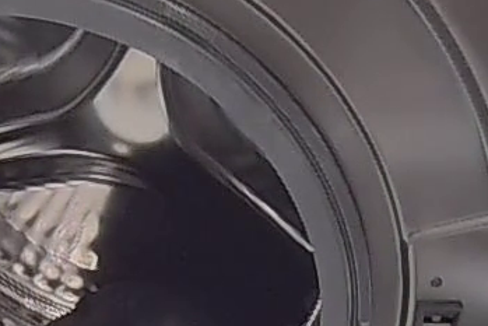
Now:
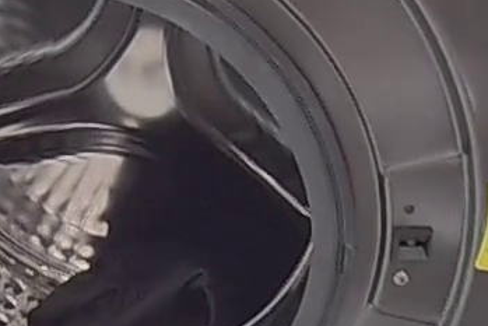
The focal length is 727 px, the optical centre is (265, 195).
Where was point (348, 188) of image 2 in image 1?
[365, 254]
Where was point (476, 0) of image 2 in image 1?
out of view
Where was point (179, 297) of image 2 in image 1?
out of view
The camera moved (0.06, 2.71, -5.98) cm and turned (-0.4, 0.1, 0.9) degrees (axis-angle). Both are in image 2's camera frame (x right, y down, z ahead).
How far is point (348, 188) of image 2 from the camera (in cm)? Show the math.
Match in image 1: (365, 254)
Lens distortion: small
With the camera's turn undone = (365, 254) rotated by (0.4, -0.1, -0.9) degrees = (365, 247)
Shift in y = 247 - 188 = 59 px
Pixels from centre = 247 - 195 = 52 px
Depth = (focal length * move down - pixels from centre * move ahead) / shift = (727 * 2.71 - 52 * (-5.98)) / 59 = (1970.17 - (-310.96)) / 59 = 2281.13 / 59 = 38.7 cm
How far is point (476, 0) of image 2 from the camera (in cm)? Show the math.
Match in image 1: out of view, so can't triangulate
Estimated depth ≈ 32.8 cm
